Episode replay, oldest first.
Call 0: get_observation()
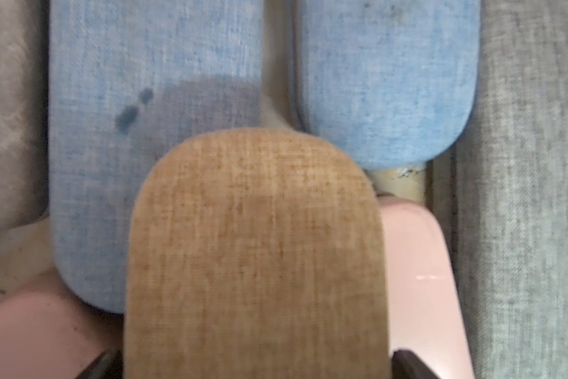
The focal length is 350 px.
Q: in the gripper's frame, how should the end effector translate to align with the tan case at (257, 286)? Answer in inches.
Right: 0.0in / up: 1.5in.

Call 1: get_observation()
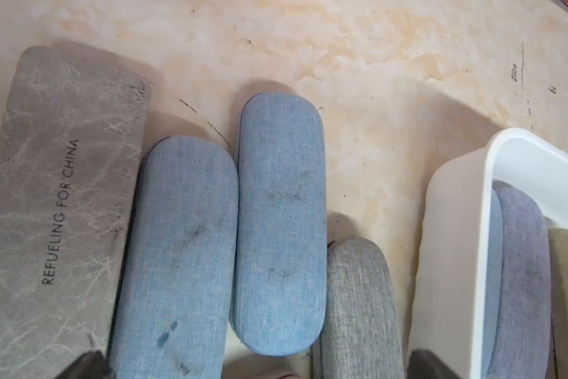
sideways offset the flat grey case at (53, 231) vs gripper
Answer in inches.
Left: 3.7in.

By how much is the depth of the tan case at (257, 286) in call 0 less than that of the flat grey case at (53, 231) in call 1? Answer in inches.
3.8in.

